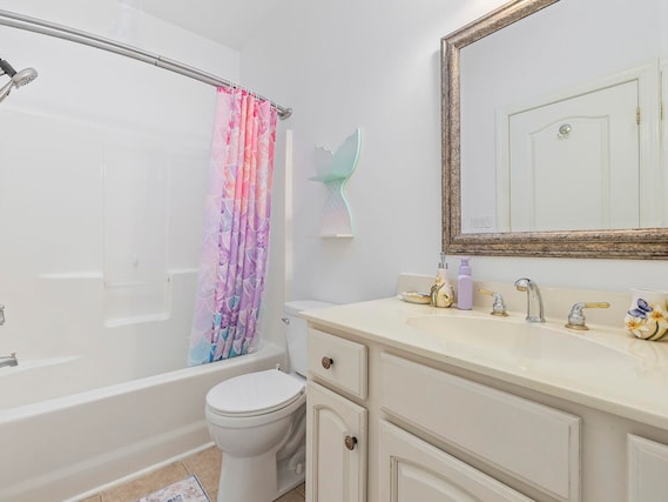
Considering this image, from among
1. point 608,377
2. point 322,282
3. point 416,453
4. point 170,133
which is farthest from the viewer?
point 170,133

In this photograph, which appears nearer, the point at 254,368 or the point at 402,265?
the point at 402,265

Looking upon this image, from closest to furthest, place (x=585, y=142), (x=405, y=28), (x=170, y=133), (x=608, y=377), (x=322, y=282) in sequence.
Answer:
1. (x=608, y=377)
2. (x=585, y=142)
3. (x=405, y=28)
4. (x=322, y=282)
5. (x=170, y=133)

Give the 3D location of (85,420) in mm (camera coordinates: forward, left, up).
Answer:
(1288, 1018, -691)

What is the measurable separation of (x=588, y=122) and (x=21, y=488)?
7.45 ft

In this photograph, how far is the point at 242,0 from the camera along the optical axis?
195 cm

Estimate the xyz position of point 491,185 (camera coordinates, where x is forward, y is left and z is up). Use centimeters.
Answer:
(109, -54, 23)

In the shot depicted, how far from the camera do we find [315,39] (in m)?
1.76

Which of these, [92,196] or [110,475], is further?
[92,196]

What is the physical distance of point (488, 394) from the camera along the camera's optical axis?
1.86 ft

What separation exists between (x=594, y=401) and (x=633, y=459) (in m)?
0.08

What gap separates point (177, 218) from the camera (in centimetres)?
219

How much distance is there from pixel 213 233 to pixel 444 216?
112 cm

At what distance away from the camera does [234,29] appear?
7.21ft

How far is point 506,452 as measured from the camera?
0.54m

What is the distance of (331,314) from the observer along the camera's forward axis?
968 mm

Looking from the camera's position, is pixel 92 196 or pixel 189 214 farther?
pixel 189 214

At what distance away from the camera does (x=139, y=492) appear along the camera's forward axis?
136 centimetres

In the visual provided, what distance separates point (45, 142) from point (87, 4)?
0.85 metres

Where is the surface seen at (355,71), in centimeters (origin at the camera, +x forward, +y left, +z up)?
(153, -10, 87)

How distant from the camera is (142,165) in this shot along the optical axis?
6.73 ft

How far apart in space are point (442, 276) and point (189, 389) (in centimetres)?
132

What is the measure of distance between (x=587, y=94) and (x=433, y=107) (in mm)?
480
